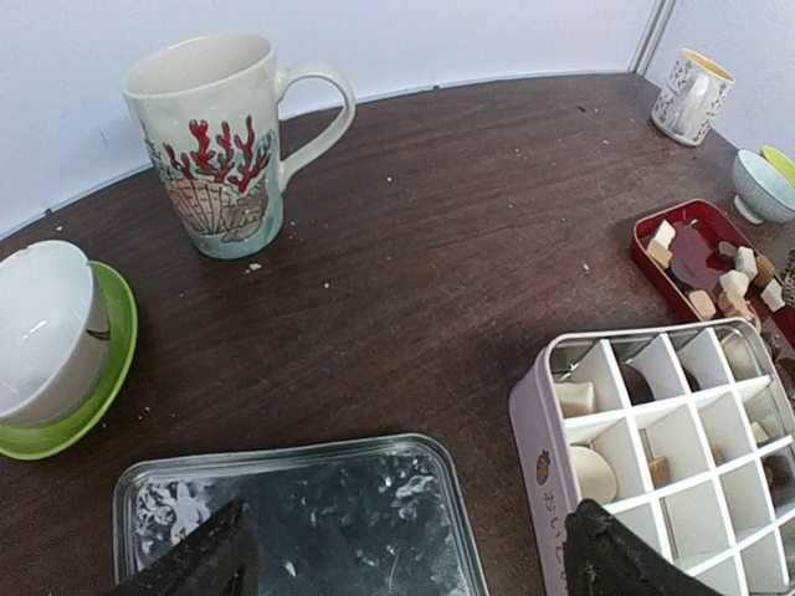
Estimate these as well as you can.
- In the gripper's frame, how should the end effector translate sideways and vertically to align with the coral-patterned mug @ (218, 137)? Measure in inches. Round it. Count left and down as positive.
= (+4, -4)
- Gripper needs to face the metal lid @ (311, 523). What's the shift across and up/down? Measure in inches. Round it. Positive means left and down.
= (+2, +4)
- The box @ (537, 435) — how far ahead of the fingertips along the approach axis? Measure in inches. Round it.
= 4
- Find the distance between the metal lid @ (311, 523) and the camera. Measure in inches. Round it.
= 8
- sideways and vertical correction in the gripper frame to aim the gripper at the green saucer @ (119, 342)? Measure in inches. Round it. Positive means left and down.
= (+7, +1)
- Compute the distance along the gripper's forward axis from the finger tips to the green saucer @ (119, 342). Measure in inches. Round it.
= 5
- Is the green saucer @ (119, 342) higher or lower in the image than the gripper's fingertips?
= higher
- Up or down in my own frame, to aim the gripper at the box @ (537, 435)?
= down
